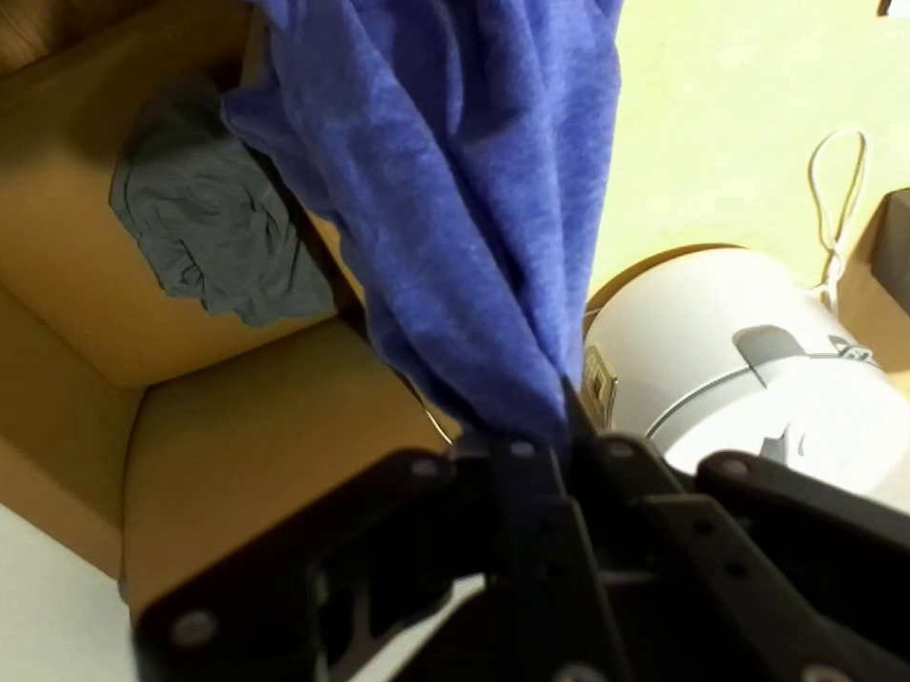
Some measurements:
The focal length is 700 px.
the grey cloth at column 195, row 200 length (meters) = 0.367
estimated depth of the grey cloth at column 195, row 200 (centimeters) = 93.4
